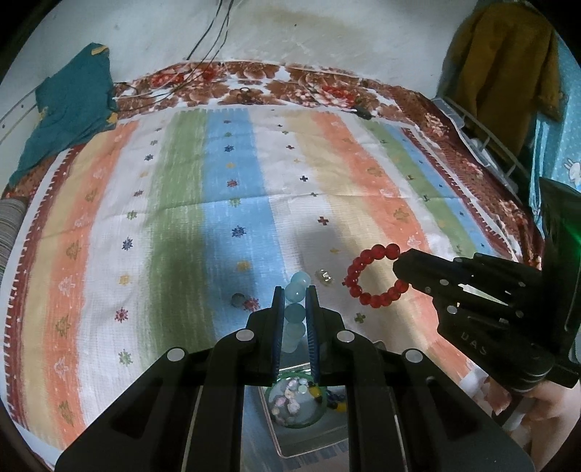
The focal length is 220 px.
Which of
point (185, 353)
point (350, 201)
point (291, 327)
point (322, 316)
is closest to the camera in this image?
point (185, 353)

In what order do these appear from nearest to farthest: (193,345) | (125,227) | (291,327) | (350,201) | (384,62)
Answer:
(291,327)
(193,345)
(125,227)
(350,201)
(384,62)

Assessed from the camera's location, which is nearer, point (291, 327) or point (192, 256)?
point (291, 327)

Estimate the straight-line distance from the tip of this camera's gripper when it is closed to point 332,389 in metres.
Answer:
0.18

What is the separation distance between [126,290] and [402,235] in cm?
48.9

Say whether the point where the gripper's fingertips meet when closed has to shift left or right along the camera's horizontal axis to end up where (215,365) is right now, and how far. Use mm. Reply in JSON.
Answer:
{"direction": "left", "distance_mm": 26}

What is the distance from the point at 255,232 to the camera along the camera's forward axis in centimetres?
34.5

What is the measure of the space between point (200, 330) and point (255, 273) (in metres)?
0.11

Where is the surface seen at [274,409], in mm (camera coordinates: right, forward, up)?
(-22, 199, -192)

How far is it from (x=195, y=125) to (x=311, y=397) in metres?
0.62

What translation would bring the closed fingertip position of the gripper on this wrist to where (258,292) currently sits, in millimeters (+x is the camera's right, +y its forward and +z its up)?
(-48, 162, -37)

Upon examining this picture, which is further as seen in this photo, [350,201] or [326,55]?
[326,55]

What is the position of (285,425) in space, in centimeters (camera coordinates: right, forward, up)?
(-1.0, 19.0, -21.2)

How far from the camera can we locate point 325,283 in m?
0.32

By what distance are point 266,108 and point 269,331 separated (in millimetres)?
692

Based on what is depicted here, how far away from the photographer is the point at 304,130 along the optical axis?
1.838 feet

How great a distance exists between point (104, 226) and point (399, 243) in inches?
21.47

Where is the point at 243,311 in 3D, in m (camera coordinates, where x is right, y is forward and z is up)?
(-0.065, 0.273, -0.092)

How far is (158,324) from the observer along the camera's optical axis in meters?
0.23

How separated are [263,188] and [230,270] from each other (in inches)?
6.82

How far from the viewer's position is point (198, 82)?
626 mm

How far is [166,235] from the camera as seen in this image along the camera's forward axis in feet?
1.01

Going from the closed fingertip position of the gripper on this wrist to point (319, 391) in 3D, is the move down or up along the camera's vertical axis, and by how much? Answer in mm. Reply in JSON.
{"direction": "down", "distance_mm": 148}

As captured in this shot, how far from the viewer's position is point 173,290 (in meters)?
0.26

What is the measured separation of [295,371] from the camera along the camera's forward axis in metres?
0.23

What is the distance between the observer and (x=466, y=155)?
0.78 meters
